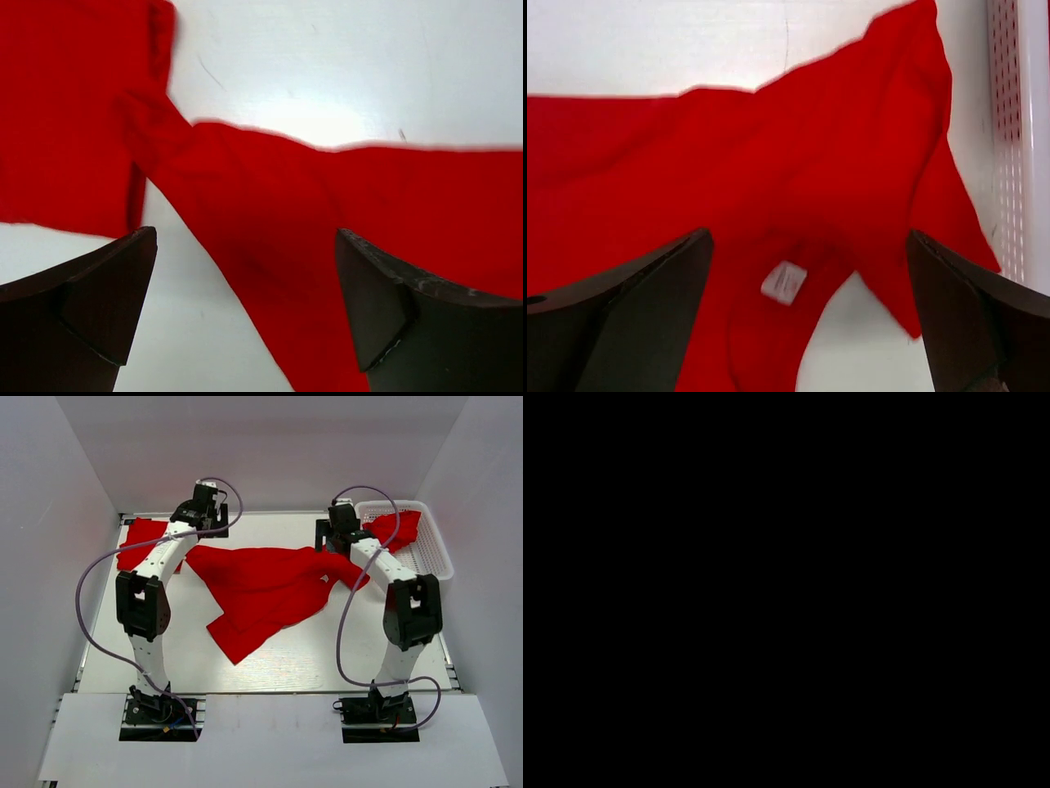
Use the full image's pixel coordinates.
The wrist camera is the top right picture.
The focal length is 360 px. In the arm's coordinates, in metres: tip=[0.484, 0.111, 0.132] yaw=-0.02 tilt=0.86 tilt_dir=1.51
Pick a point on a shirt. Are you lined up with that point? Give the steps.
Shirt: at (759, 155)
Going straight down, the gripper lands at: (807, 217)
Error right in the picture ≈ -0.034 m
Error up in the picture ≈ 0.043 m
Picture right, in the arm's axes = (cos(yaw), sin(yaw)) = (cos(-0.02), sin(-0.02)) = (1.000, -0.020)
Picture up, in the arm's axes = (-sin(yaw), cos(yaw)) = (0.020, 1.000)
Move = error right × picture right + error up × picture up = -0.034 × (1.000, -0.020) + 0.043 × (0.020, 1.000) = (-0.033, 0.044) m
New position = tip + move = (0.484, 0.111) + (-0.033, 0.044) = (0.451, 0.155) m
Distance to move = √((-0.033)² + 0.044²) = 0.055 m
Lined up (within 0.02 m)? 0.055 ≥ 0.02, so no
